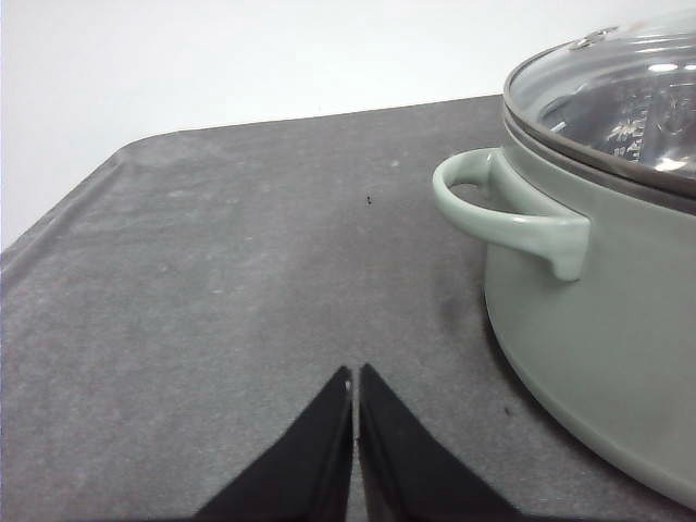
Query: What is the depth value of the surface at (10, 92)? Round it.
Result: 71cm.
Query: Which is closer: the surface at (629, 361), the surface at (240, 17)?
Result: The surface at (629, 361).
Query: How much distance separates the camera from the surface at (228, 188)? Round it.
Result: 54cm.
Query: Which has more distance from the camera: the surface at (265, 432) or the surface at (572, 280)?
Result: The surface at (265, 432).
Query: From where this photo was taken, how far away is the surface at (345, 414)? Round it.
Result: 10cm.
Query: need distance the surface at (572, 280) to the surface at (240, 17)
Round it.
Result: 63cm.
